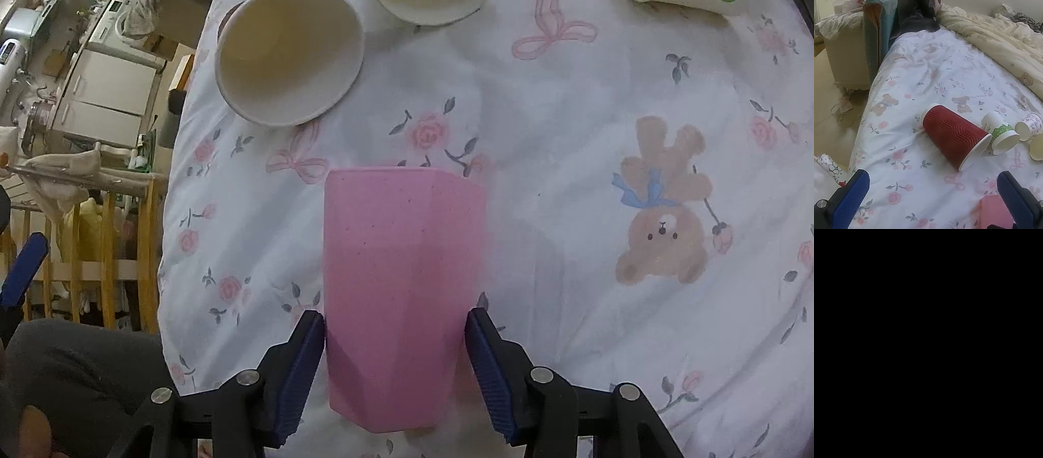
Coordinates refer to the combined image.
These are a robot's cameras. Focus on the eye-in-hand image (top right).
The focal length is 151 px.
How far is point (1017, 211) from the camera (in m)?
0.073
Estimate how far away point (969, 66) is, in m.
0.509
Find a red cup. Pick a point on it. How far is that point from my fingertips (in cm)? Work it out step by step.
Where the fingertips would meet: pixel (932, 168), depth ≈ 13.1 cm
Red cup: pixel (954, 138), depth ≈ 24.9 cm
Ahead = object depth − fingertip depth = 24.9 − 13.1 = 11.8 cm
Right of the fingertips ≈ 3.6 cm
Down from the fingertips ≈ -1.9 cm
Distance = √(ahead² + right² + down²) = √(11.8² + 3.6² + (-1.9)²) = 12.5 cm
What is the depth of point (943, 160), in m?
0.286
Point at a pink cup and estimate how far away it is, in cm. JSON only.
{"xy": [993, 221], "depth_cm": 20.0}
